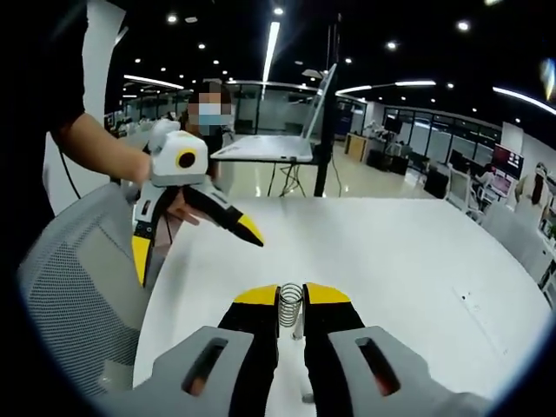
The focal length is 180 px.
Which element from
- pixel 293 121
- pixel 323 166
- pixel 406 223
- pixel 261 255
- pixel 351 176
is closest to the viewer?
pixel 261 255

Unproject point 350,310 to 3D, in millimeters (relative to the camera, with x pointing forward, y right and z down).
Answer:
(73, 31, 51)

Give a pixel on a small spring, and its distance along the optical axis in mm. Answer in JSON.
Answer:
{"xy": [291, 304], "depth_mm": 109}

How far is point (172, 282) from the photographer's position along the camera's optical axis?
244mm

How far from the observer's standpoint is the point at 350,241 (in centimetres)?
40.0

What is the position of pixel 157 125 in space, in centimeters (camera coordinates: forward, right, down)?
(17.6, -16.1, -10.0)

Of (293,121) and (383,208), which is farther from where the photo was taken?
(293,121)

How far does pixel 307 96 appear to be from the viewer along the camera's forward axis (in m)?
5.012

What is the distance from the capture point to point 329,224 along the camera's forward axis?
461 millimetres

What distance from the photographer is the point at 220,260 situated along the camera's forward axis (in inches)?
12.36

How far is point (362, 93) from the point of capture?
500.1 cm

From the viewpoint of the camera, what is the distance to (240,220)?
0.242m

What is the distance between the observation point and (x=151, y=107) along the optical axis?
4.126 metres

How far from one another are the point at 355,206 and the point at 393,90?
236.08 inches

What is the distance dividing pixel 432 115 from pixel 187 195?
6.450 meters

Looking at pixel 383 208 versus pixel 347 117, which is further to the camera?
pixel 347 117

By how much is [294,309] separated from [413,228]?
530 mm

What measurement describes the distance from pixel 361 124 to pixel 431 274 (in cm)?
623.6
